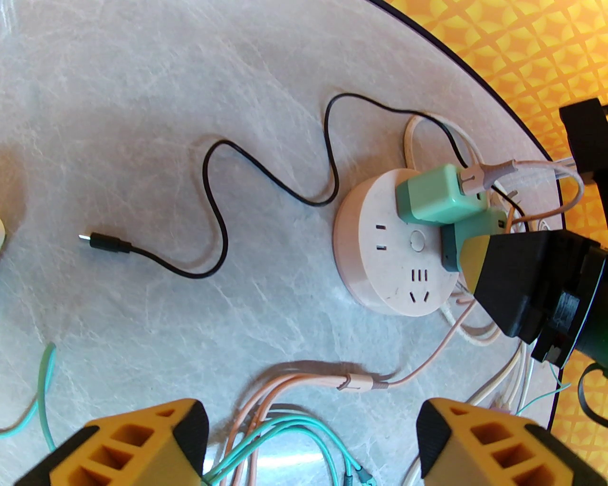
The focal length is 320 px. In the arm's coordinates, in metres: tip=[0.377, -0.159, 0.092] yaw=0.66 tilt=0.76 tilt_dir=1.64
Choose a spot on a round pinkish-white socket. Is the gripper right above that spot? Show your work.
Round pinkish-white socket: pixel (394, 266)
Going straight down, the gripper lands at: (216, 356)
Error right in the image ≈ 0.099 m
Error up in the image ≈ 0.051 m
Image right, in the arm's axes = (cos(yaw), sin(yaw)) = (cos(0.66), sin(0.66)) = (0.790, 0.613)
Image up, in the arm's axes = (-sin(yaw), cos(yaw)) = (-0.613, 0.790)
Move = error right · image right + error up · image up = 0.099 · (0.790, 0.613) + 0.051 · (-0.613, 0.790) = (0.047, 0.101) m
Target = tip + move = (0.377, -0.159) + (0.047, 0.101) = (0.424, -0.058) m
Length of the move = √(0.047² + 0.101²) = 0.111 m
Lined up (within 0.02 m)? 0.111 ≥ 0.02, so no
